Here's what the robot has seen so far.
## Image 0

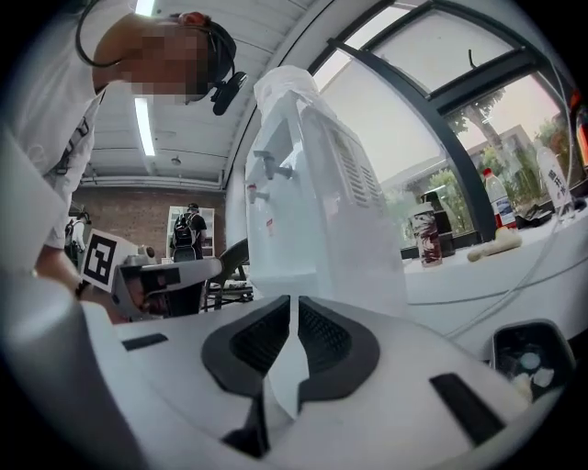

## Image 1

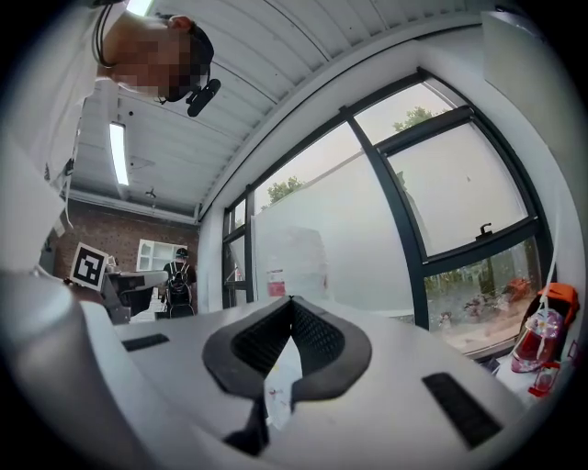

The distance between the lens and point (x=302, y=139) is 4.6 ft.
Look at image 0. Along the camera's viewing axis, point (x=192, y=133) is 6.1 ft out.
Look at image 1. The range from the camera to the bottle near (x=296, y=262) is 1.5 ft.
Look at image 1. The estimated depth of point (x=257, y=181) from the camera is 6.5 ft.
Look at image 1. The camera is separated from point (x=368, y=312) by 2.6 ft.
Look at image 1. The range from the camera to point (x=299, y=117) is 3.8 ft.
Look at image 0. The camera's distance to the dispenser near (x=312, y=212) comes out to 0.6 ft.
